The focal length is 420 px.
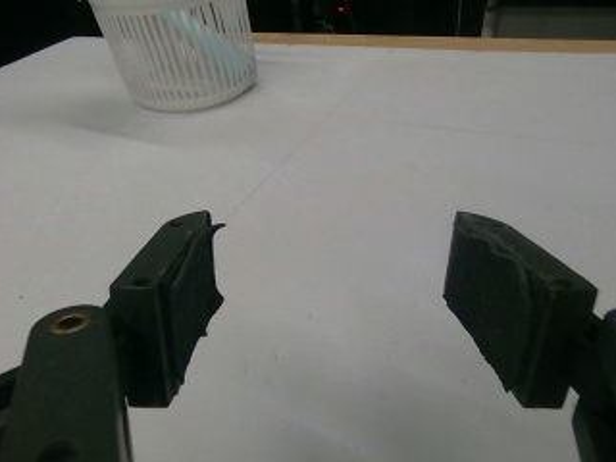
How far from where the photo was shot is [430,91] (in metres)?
0.329

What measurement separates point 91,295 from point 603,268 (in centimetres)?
23.7

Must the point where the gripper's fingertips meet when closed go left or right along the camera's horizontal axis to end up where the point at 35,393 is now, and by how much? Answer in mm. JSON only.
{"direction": "left", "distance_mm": 42}

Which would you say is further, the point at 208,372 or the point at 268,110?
the point at 268,110

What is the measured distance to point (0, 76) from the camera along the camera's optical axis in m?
0.513

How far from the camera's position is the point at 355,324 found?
175 millimetres

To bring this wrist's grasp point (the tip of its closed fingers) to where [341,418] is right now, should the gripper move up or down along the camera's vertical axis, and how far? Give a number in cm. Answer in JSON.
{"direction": "down", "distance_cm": 5.9}

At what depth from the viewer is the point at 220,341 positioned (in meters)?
0.176

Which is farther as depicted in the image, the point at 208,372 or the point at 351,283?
the point at 351,283

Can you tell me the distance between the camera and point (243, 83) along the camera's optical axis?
0.360 m

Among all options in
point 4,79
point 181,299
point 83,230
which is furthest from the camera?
point 4,79

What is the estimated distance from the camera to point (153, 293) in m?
0.070

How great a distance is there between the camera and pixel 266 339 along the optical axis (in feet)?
0.570

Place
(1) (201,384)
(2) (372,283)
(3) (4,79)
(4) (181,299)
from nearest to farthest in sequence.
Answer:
1. (4) (181,299)
2. (1) (201,384)
3. (2) (372,283)
4. (3) (4,79)

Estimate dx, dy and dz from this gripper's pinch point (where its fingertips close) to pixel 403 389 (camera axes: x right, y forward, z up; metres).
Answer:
(0.028, 0.039, -0.051)

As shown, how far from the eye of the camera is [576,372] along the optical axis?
0.238ft

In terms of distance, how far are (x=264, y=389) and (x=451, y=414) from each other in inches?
2.63

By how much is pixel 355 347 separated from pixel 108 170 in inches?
9.00

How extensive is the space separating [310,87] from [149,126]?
0.464 feet

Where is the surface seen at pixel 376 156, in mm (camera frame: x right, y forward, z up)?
(43, 268, 47)

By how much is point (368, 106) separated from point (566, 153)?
5.44 inches

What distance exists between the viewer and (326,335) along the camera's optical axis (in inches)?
6.78

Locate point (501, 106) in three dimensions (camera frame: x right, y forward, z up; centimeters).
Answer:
(13.6, 29.8, 8.8)

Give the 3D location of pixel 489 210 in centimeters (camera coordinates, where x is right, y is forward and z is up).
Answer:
(9.4, 21.8, 1.0)

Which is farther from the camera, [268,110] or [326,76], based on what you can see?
[326,76]

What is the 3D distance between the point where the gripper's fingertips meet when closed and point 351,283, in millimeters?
82

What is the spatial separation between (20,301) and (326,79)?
288 mm
